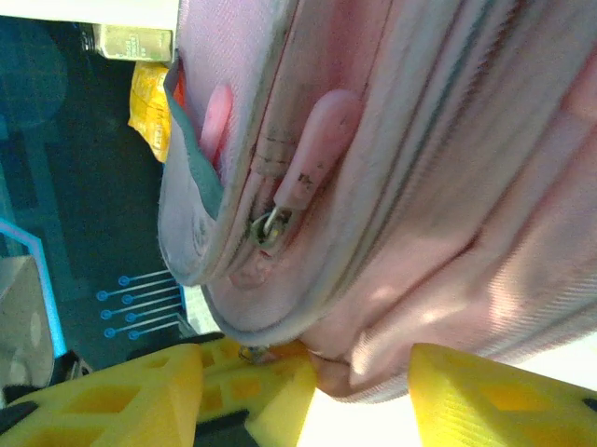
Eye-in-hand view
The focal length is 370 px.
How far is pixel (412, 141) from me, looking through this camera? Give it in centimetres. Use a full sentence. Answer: Pixel (412, 141) is at a depth of 7.3 centimetres.
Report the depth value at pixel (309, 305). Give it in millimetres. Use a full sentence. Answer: In camera coordinates, pixel (309, 305) has a depth of 95 millimetres.
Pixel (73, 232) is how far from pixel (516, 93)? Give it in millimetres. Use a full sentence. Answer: In the real scene, pixel (516, 93) and pixel (73, 232) are separated by 683 millimetres, point to point.
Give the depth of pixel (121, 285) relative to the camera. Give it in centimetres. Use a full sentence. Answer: Looking through the camera, pixel (121, 285) is about 66.5 centimetres away.
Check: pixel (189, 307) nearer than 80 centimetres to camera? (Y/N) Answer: Y
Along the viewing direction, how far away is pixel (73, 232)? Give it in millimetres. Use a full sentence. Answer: Along the camera's viewing axis, pixel (73, 232) is 608 millimetres out.
